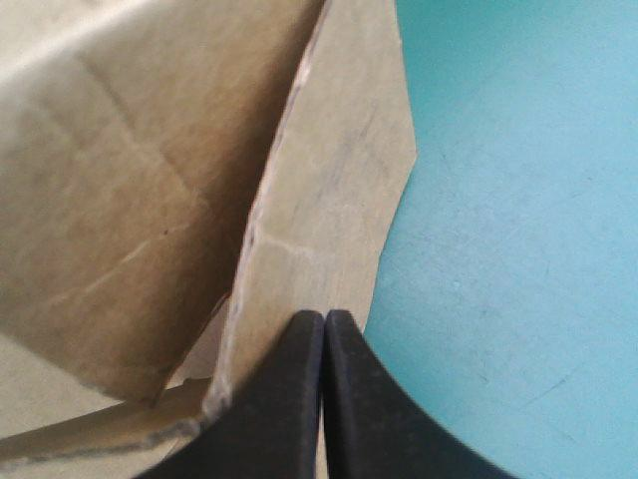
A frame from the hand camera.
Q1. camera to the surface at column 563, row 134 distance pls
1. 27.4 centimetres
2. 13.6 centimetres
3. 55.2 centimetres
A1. 1.

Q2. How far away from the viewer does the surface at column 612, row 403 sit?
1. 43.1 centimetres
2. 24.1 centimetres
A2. 2.

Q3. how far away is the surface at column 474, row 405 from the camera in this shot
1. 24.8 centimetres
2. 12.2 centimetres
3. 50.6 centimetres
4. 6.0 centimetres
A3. 1.

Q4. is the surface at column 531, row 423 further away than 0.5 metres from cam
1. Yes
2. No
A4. 2.

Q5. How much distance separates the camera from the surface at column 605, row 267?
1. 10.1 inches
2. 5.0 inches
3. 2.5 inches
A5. 1.

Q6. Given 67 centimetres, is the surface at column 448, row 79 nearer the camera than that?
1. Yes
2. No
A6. 1.

